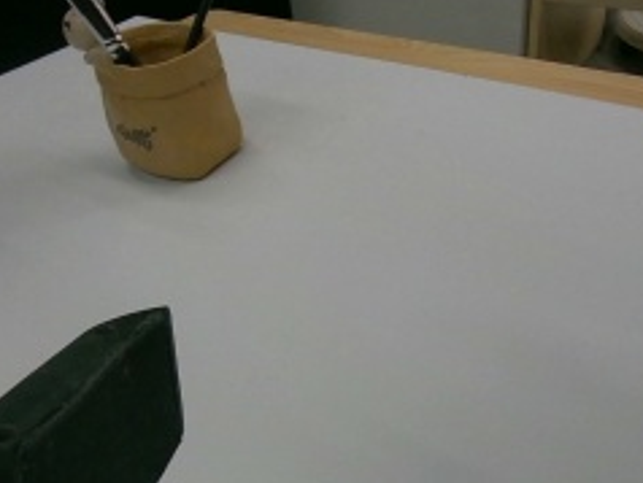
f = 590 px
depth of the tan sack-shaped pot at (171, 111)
The tan sack-shaped pot at (171, 111) sits about 34.8 cm away.
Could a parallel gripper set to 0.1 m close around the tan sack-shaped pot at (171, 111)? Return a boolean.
true
